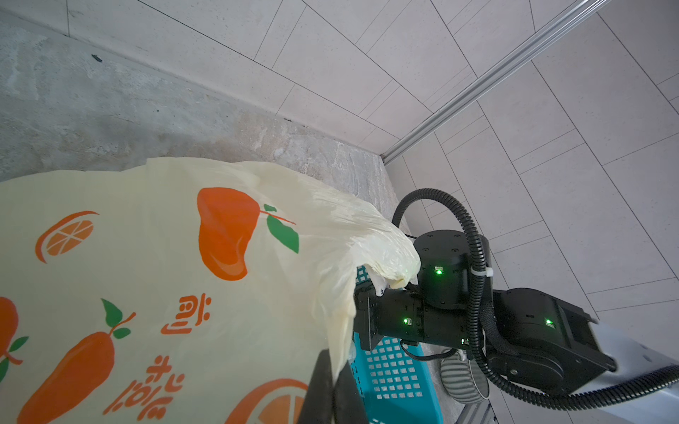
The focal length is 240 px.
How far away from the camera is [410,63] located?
0.545 metres

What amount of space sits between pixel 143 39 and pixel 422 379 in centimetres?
64.9

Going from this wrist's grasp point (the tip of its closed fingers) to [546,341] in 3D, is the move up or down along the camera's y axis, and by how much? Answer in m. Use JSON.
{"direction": "down", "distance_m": 0.034}

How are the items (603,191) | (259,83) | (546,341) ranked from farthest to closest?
(603,191) → (259,83) → (546,341)

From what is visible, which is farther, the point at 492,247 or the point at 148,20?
the point at 492,247

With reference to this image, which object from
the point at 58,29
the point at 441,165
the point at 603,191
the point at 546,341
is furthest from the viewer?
the point at 441,165

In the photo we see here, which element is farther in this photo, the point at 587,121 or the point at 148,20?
the point at 587,121

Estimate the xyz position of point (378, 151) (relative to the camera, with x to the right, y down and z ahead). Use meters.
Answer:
(0.173, -0.238, 0.827)

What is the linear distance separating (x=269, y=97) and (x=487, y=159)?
620mm

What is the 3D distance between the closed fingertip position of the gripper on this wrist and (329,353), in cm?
1.3

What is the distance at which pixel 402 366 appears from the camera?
386mm

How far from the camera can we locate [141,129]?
12.51 inches

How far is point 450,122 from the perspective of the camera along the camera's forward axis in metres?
0.757

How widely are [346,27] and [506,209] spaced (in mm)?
592

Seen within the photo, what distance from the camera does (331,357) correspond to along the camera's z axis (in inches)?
3.22

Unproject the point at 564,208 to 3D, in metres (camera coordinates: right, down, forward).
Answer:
(0.572, -0.036, 0.573)

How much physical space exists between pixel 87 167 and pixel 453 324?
41.6 centimetres

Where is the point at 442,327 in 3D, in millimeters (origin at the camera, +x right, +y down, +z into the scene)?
(109, 93, 226)

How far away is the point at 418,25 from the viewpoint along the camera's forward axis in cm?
47.4

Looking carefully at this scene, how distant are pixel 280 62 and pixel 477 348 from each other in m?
0.517

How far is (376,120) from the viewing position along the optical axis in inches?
26.97

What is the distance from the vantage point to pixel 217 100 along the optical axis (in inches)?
16.66

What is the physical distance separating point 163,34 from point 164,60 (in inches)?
1.31

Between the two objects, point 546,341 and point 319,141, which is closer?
point 546,341

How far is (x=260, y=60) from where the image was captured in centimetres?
44.2

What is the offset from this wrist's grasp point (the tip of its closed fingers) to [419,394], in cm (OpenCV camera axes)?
(14.1, 19.5, 27.1)

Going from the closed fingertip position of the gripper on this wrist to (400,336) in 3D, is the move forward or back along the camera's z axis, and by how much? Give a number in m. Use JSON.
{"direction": "forward", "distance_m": 0.123}
